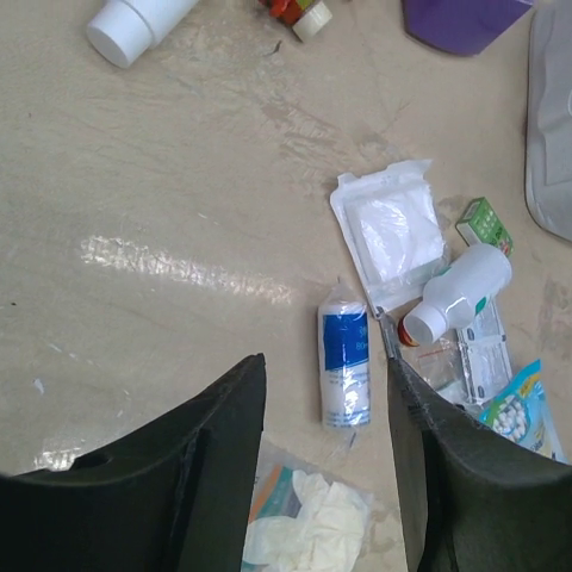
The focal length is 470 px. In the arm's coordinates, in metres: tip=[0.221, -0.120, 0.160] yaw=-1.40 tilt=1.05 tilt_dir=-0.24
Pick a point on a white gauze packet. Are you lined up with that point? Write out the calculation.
White gauze packet: at (384, 209)
Going straight down, the gripper lands at: (186, 348)
Offset right in the picture ≈ 0.128 m
Offset up in the picture ≈ 0.098 m
Picture right, in the arm's axes = (cos(yaw), sin(yaw)) = (cos(-1.40), sin(-1.40)) = (0.170, -0.985)
Picture up, in the arm's axes = (-sin(yaw), cos(yaw)) = (0.985, 0.170)
Move = offset right × picture right + offset up × picture up = 0.128 × (0.170, -0.985) + 0.098 × (0.985, 0.170) = (0.118, -0.109) m
Target = tip + move = (0.221, -0.120) + (0.118, -0.109) = (0.339, -0.229) m
Distance to move = √(0.118² + (-0.109)²) = 0.161 m
Lined up (within 0.02 m)? 0.161 ≥ 0.02, so no
